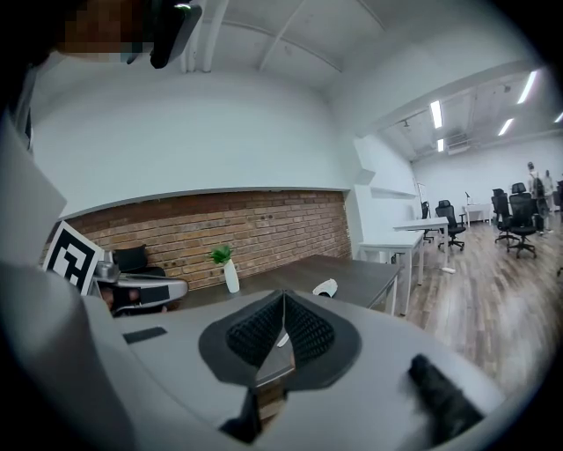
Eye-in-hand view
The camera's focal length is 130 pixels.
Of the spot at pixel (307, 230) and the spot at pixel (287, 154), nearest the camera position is the spot at pixel (287, 154).
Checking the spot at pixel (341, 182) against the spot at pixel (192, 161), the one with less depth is the spot at pixel (192, 161).
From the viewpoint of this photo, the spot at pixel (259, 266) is 1075 mm away.
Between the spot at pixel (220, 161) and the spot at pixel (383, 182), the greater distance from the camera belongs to the spot at pixel (383, 182).
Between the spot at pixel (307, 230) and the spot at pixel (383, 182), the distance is 2189 mm.
